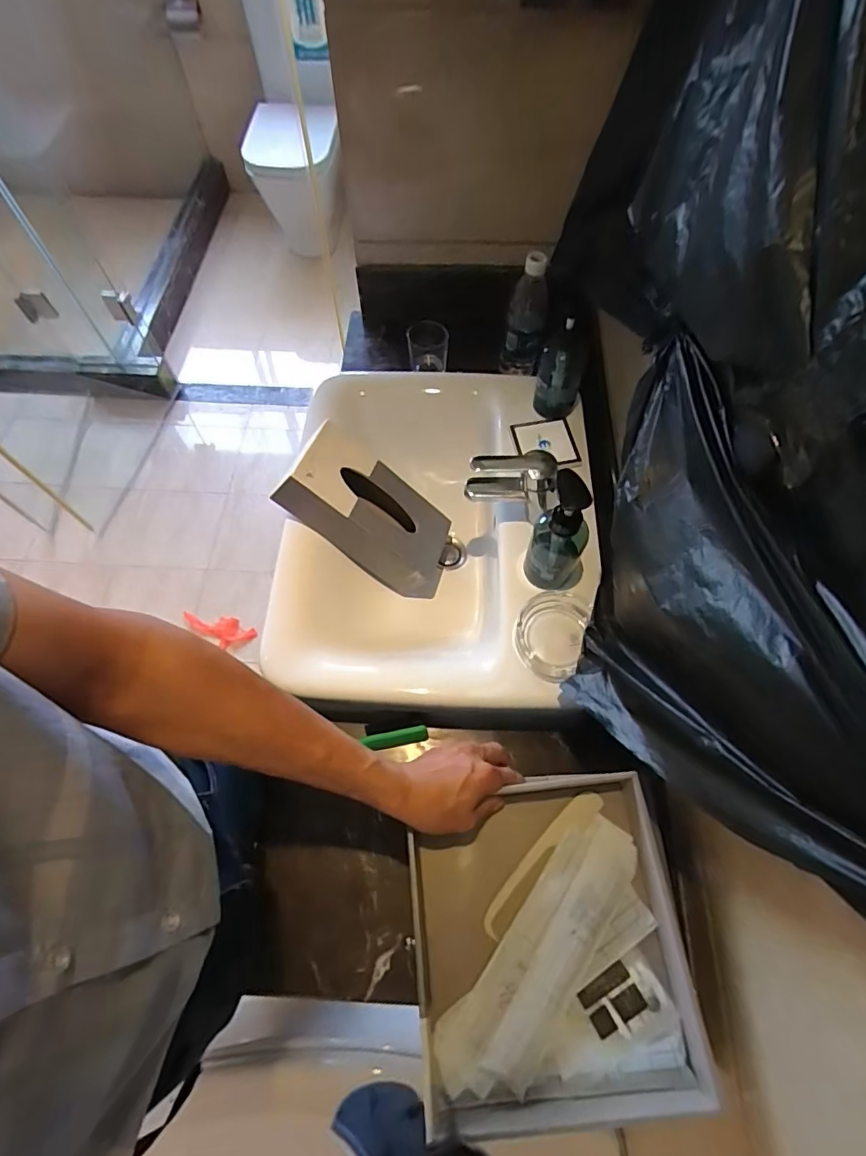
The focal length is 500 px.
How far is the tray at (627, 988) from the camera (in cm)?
44.6
